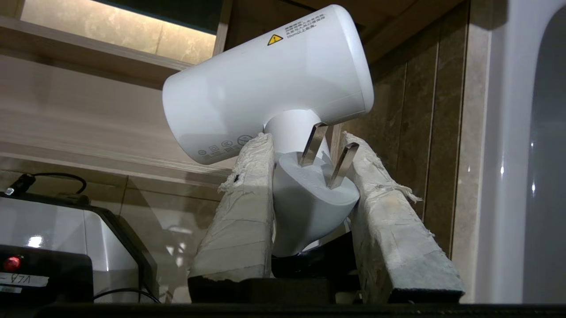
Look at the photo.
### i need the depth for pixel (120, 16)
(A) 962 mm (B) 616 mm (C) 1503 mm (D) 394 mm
B

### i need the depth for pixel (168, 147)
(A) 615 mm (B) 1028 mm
A

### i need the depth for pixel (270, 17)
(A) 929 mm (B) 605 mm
B

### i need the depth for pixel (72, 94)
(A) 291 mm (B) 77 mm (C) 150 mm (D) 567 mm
D

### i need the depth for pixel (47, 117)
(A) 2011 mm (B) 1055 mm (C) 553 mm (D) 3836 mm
C

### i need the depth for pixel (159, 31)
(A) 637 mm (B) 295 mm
A

